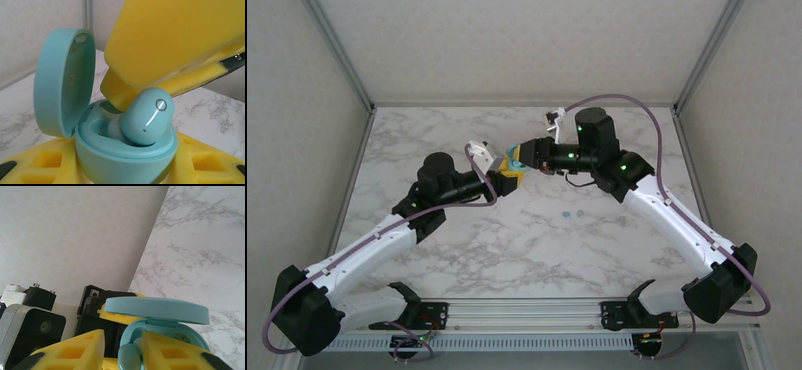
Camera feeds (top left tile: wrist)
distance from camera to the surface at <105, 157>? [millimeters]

In camera coordinates, the surface at <105, 157> has a depth of 63 millimeters.

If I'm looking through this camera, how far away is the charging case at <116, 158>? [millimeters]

From the lens, the charging case at <116, 158> is about 63 millimeters away.

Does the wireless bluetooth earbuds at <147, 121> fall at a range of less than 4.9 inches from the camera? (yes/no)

Yes.

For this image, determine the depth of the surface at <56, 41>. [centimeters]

The surface at <56, 41> appears at a camera distance of 6.3 centimeters.

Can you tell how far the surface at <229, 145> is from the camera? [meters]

The depth of the surface at <229, 145> is 0.471 meters.

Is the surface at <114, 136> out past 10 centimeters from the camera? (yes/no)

No.

